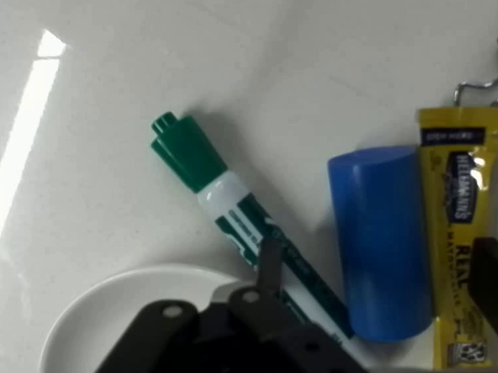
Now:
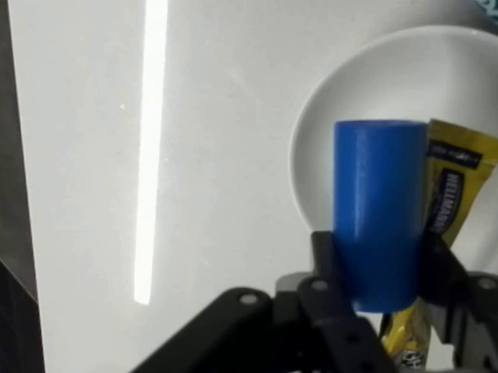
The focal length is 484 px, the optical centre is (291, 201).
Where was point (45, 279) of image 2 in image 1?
out of view
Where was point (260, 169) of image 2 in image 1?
[17, 355]
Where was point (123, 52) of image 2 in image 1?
out of view
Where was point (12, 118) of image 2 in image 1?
out of view
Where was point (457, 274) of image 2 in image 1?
on the gripper
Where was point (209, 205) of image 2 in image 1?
out of view
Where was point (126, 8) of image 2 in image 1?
out of view
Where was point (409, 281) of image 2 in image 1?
moved
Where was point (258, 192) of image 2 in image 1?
out of view
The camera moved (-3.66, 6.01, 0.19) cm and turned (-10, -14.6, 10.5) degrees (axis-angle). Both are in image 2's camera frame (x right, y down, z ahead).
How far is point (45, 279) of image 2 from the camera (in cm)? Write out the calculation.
In image 1: out of view, so can't triangulate
Depth by eye ≈ 34.0 cm
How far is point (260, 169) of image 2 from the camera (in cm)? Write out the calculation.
In image 1: (17, 355)
Lens distortion: small
Without the rotation = (17, 355) rotated by (10, 14.6, -10.5) degrees = (190, 287)
Disparity in y = 287 − 169 = 118 px
Pixels from centre = 287 − 201 = 86 px
Depth = (focal length × move down − pixels from centre × move ahead) ÷ disparity = (484 × 6.01 − 86 × 0.19) ÷ 118 = (2908.84 − 16.34) ÷ 118 = 2892.5 ÷ 118 = 24.5 cm
